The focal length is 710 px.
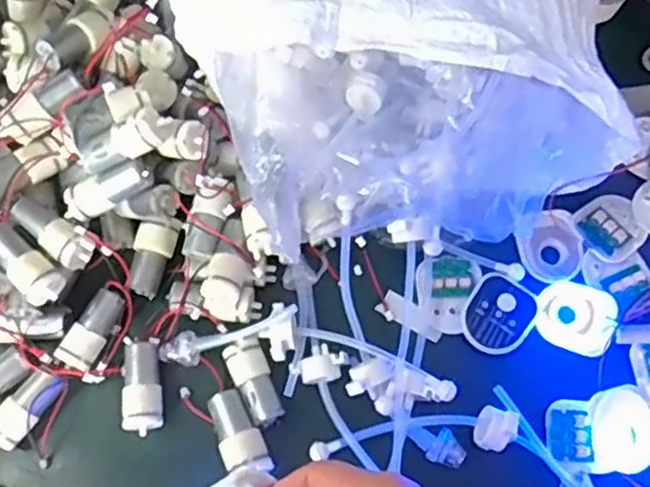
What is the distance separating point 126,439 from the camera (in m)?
0.517

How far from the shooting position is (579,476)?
1.593 feet

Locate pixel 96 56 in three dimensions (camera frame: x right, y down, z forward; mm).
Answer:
(-170, -139, 532)

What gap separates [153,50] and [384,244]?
8.97 inches

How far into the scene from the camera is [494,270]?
1.771ft

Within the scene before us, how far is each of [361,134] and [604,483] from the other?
301mm

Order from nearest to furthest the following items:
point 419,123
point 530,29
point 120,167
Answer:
point 530,29, point 120,167, point 419,123

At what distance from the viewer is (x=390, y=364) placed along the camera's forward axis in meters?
0.498

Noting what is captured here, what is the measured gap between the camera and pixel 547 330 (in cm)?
52.1

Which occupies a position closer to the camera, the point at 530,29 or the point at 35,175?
the point at 530,29

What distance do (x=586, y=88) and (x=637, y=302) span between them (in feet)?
0.556

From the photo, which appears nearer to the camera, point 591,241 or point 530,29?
point 530,29

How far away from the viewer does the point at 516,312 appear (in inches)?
20.71

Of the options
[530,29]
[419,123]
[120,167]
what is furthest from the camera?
[419,123]

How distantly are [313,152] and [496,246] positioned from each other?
15.8 cm

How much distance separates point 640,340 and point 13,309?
45.3 cm

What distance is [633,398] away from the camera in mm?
498

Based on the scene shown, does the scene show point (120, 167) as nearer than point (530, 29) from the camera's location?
No

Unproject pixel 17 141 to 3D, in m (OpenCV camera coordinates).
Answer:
(-0.218, -0.073, 0.511)

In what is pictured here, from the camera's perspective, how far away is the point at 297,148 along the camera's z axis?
0.502 meters

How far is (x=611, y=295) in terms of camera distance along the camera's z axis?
526 millimetres

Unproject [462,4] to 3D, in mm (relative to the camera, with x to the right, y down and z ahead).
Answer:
(82, -142, 422)

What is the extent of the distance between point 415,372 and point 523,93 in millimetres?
214
